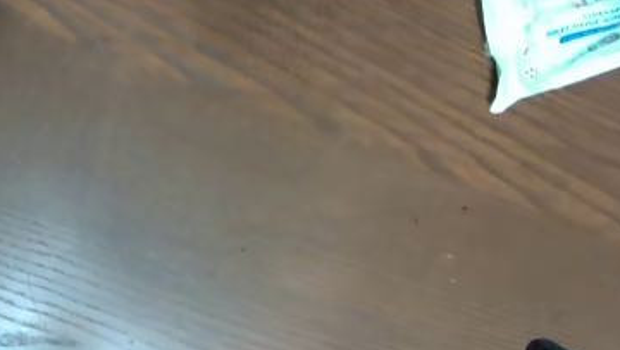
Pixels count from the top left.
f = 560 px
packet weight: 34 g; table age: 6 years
how far away is pixel (59, 321) from the sachet at pixel (564, 33)
Round it.
Answer:
Roughly 40 centimetres
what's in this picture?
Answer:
a brown wood-grain surface with part of a pale packet at the top right, a few tiny specks, and a bit of something black at the bottom edge.
Please tell me the depth of pixel (167, 118) as seen from the camera. Round it.
Answer:
Roughly 35 centimetres
Depth of pixel (600, 107) from the viewer? Round it.
Answer:
Roughly 45 centimetres
How far is the sachet at pixel (564, 33) from me, looking through this camera? Round it.
Answer:
Roughly 42 centimetres
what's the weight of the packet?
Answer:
34 g
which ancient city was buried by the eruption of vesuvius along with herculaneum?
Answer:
pompeii
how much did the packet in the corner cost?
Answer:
can't tell from the photo
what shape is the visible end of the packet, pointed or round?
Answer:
pointed, with a sharp corner
